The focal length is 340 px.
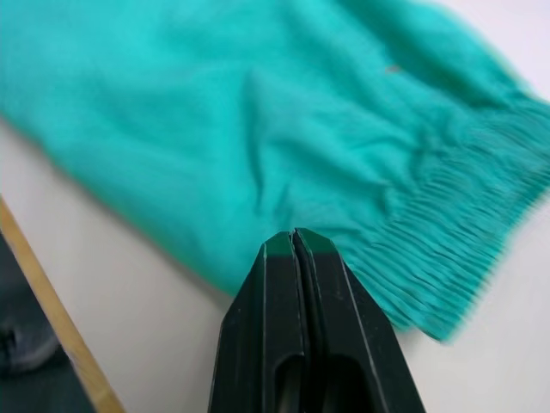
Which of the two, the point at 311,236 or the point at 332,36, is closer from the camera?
the point at 311,236

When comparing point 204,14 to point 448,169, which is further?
point 204,14

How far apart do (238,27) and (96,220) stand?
0.11 meters

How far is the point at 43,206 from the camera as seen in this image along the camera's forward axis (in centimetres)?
15.1

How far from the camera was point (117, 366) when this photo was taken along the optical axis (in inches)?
4.69

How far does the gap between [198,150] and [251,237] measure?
4.3 cm

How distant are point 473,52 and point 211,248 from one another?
0.14 metres

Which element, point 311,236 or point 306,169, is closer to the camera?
point 311,236

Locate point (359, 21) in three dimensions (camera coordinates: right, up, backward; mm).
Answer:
(40, 86, -157)

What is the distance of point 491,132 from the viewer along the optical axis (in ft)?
0.41

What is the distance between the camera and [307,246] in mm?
77

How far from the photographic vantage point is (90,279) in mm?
134

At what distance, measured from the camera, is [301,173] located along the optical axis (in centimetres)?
12.3

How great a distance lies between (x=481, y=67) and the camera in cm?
13.7

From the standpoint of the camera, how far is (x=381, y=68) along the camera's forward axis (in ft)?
0.47

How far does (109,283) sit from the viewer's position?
132mm

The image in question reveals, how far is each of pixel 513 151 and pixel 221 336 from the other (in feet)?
0.39

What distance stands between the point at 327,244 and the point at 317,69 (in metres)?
0.10

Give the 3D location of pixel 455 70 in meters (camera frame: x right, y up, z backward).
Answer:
(0.074, 0.055, -0.136)

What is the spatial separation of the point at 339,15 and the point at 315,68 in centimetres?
3.5

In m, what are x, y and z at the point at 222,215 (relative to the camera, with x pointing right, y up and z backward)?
(-0.019, -0.004, -0.119)
